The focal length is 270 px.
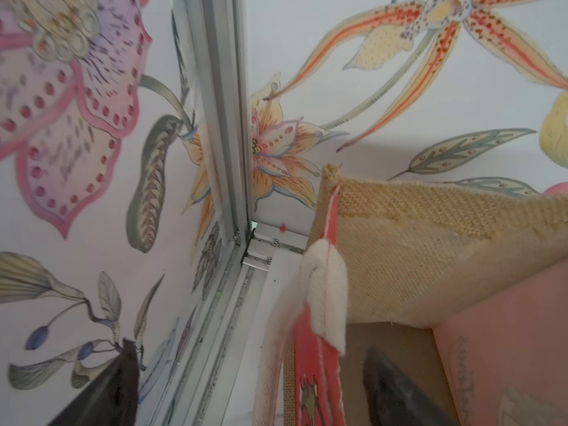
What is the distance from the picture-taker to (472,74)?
213 millimetres

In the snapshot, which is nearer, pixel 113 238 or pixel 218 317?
pixel 113 238

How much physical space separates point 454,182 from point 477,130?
52 millimetres

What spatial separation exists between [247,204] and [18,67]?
28.5cm

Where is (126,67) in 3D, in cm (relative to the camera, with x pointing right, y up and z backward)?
(-9.2, 7.9, -14.7)

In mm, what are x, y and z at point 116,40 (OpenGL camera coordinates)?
(-90, 87, -136)

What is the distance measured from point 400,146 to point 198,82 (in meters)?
0.191

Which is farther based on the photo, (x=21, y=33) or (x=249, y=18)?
(x=249, y=18)

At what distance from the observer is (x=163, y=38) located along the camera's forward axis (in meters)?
0.173

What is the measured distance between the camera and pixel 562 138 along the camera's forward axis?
23.0cm

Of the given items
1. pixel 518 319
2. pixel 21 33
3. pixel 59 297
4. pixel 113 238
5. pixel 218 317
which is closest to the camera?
pixel 21 33

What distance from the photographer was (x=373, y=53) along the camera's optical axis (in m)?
0.217

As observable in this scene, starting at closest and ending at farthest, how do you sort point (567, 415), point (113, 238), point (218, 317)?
1. point (113, 238)
2. point (567, 415)
3. point (218, 317)

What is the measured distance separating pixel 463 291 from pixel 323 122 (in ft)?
0.584

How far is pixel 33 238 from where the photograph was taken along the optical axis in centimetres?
11.8

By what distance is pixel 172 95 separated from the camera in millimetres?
197

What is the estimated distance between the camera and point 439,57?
21.1 centimetres

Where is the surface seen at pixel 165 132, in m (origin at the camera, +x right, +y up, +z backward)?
(-0.092, 0.058, -0.199)

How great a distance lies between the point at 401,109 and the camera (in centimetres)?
24.3

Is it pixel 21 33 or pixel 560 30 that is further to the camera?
pixel 560 30

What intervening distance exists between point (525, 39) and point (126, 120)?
25.8 centimetres

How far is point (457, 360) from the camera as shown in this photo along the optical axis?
29.7 cm

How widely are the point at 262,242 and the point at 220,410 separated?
7.66 inches
